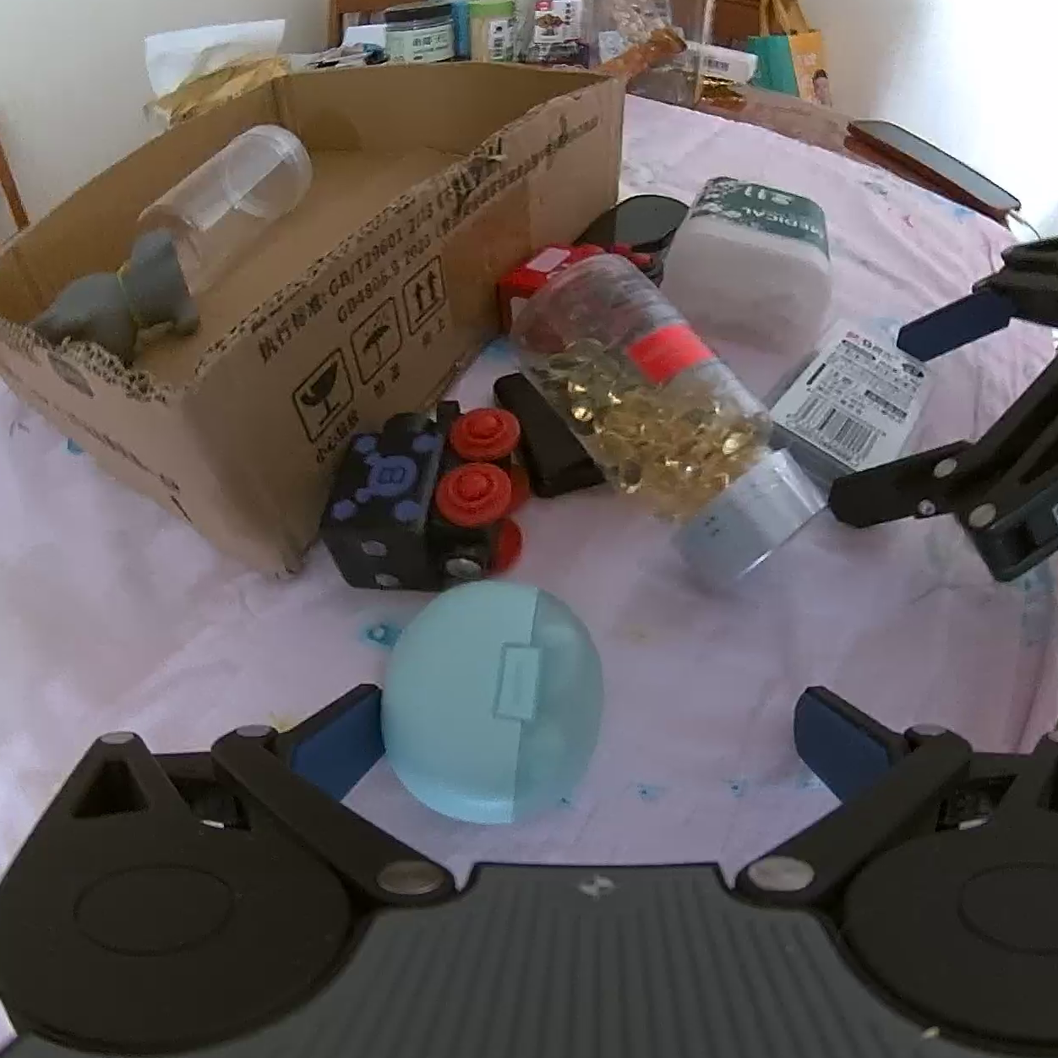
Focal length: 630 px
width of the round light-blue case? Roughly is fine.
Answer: 47 mm
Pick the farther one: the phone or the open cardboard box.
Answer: the phone
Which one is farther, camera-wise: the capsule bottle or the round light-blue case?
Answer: the capsule bottle
